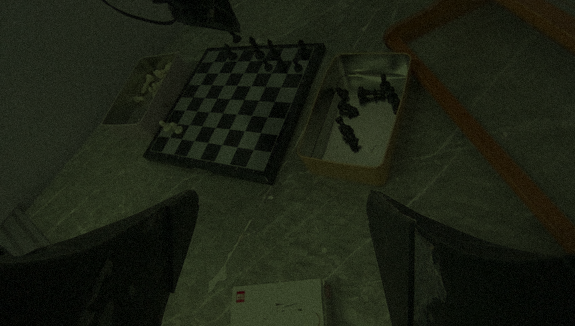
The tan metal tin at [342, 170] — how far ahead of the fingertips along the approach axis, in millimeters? 155 mm
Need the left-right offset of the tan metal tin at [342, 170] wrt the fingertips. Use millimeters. 70 mm right
